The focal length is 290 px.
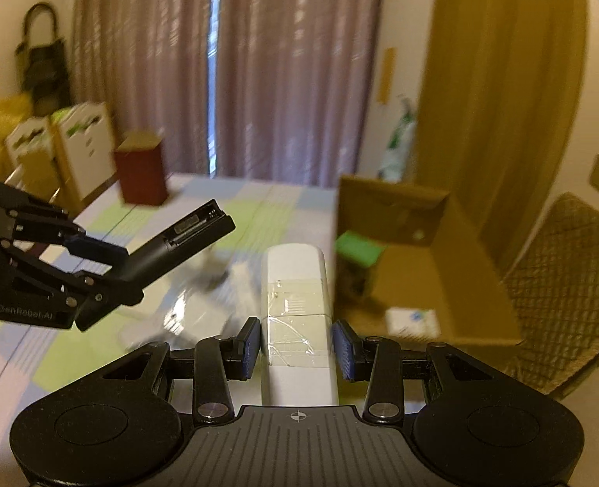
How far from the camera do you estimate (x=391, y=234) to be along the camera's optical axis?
1.796ft

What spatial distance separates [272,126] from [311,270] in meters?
1.482

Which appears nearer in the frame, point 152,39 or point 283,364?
point 283,364

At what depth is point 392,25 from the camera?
2.709ft

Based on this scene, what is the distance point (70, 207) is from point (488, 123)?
1.520 metres

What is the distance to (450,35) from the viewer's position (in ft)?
1.552

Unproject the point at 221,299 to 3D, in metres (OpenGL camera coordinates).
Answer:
(-0.116, -0.083, -0.418)

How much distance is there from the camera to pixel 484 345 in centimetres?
22.3

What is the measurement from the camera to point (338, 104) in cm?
134.7

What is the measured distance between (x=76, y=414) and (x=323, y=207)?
2.072 ft

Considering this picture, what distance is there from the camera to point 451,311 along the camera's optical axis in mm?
412

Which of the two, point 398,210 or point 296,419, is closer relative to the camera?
point 296,419

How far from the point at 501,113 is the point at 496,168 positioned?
0.157 meters

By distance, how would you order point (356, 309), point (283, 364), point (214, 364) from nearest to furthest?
1. point (214, 364)
2. point (283, 364)
3. point (356, 309)

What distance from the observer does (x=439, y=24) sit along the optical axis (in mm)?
463

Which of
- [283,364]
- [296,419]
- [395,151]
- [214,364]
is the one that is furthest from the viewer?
[395,151]

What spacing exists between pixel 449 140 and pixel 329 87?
34.73 inches

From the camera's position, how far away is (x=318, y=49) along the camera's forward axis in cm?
120.1

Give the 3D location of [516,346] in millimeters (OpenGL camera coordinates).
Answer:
(218, -100, -220)

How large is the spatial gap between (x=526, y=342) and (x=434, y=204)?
50.6 cm

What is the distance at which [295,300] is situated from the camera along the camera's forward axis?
0.150 metres

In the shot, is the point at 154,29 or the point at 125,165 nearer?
the point at 125,165

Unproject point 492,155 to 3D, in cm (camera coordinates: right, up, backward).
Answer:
(50.9, 23.9, -62.8)
